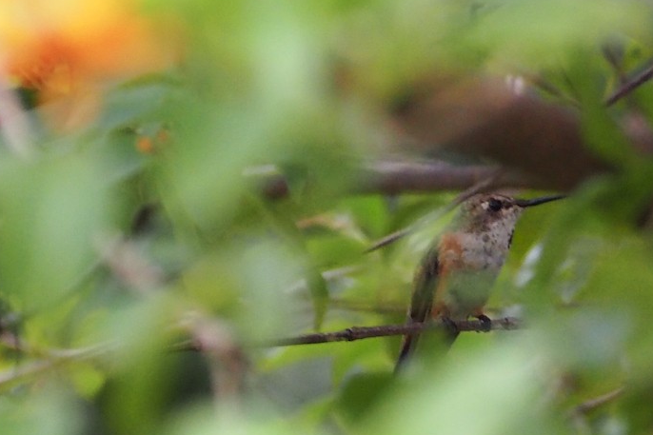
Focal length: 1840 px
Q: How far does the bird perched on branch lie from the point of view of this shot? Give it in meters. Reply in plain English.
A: 0.701 metres or so.
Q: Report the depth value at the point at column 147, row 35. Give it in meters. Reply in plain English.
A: 0.279 metres, roughly.
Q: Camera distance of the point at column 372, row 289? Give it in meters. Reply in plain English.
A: About 0.514 metres from the camera.
